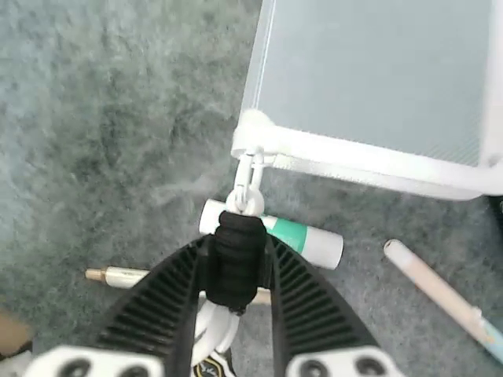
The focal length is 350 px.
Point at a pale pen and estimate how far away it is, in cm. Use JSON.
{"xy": [439, 293], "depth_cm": 20.8}
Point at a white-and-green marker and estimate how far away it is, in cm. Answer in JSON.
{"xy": [291, 235], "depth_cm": 20.0}
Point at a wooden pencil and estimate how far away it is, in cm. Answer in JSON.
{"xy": [117, 276], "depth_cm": 21.4}
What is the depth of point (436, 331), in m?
0.218
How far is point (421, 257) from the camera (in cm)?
21.5
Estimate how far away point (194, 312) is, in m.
0.104
